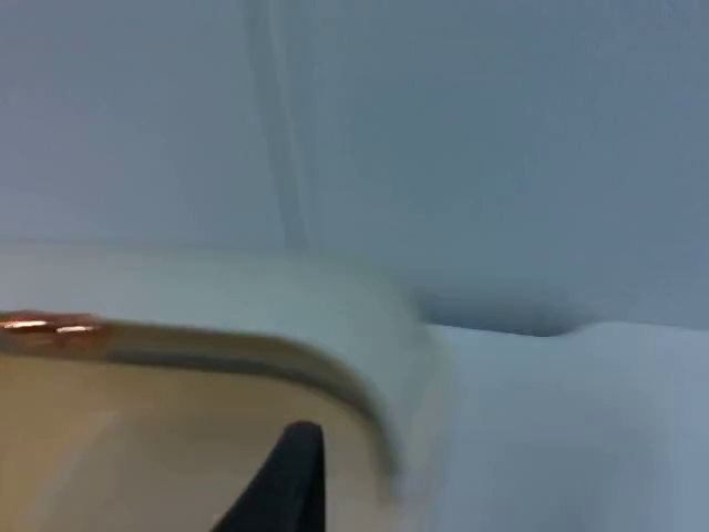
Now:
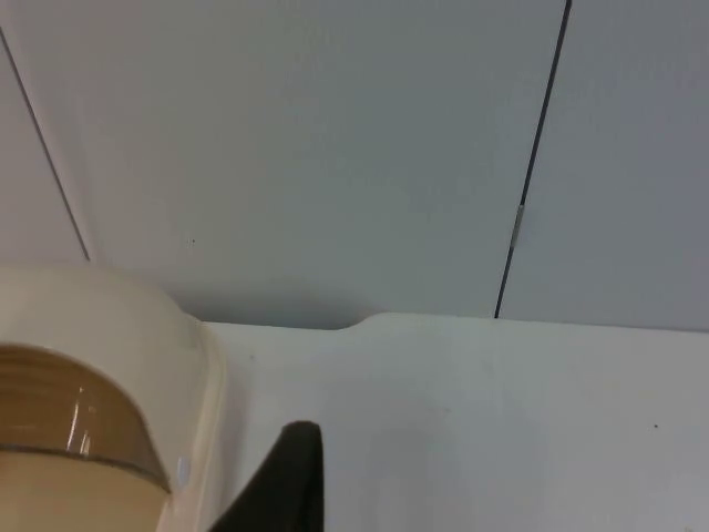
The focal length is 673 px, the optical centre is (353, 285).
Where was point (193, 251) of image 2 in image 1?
[400, 249]
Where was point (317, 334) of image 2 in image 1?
[529, 342]
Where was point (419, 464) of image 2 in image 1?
[661, 499]
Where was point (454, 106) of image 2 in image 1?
out of view
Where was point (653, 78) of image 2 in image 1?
out of view
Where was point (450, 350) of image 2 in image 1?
[690, 369]
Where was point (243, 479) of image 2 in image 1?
[457, 495]
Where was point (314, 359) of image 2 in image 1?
[527, 370]
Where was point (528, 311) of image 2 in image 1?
out of view
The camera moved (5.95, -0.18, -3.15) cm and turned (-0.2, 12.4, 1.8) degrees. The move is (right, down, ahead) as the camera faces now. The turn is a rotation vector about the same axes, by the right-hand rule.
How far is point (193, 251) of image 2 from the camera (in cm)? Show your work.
Same point in image 1: (400, 249)
Lens distortion: small
With the camera's turn undone = (400, 249) rotated by (0.2, -12.4, -1.8) degrees = (252, 247)
Parallax in x = 252 - 193 = 59 px
Pixels from centre = 252 - 353 = -101 px
Depth = (focal length * move right - pixels from centre * move ahead) / parallax = (673 * 5.95 - (-101) * (-3.15)) / 59 = (4004.35 - 318.15) / 59 = 3686.2 / 59 = 62.5 cm
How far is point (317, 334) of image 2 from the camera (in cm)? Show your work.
Same point in image 1: (529, 342)
Lens distortion: small
With the camera's turn undone = (529, 342) rotated by (0.2, -12.4, -1.8) degrees = (381, 335)
Parallax in x = 381 - 317 = 64 px
Pixels from centre = 381 - 353 = 28 px
Depth = (focal length * move right - pixels from centre * move ahead) / parallax = (673 * 5.95 - 28 * (-3.15)) / 64 = (4004.35 - (-88.2)) / 64 = 4092.55 / 64 = 63.9 cm
